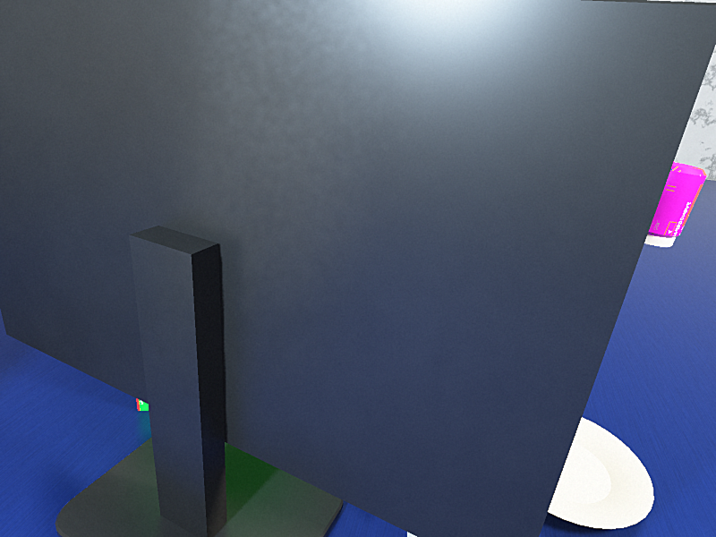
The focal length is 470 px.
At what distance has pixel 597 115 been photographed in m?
0.199

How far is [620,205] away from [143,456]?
1.605ft

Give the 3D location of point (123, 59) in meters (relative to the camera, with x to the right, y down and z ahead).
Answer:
(-0.152, -0.135, 0.305)

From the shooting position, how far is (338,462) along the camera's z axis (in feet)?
1.114

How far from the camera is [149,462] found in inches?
18.87

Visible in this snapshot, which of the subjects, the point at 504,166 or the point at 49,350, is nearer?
the point at 504,166

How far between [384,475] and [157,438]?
193 millimetres

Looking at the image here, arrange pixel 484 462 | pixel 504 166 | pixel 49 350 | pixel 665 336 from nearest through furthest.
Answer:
pixel 504 166 < pixel 484 462 < pixel 49 350 < pixel 665 336

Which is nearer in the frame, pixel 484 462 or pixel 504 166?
pixel 504 166

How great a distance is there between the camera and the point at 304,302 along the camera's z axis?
30.5 cm

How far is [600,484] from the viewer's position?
51.4 centimetres

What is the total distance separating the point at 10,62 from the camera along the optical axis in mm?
354

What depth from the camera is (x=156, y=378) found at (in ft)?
1.179

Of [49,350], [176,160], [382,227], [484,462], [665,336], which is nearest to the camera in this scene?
[382,227]

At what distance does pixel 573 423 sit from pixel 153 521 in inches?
14.61

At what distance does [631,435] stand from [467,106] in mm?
557

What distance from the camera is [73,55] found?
1.059 ft

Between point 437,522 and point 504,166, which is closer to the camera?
point 504,166

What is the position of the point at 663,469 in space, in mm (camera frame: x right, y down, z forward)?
(355, 233, 548)

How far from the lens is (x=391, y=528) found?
0.447 m

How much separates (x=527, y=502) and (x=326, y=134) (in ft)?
0.798

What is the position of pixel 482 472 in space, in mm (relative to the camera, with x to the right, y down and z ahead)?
(76, 123, 286)

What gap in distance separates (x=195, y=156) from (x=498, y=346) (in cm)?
21.9
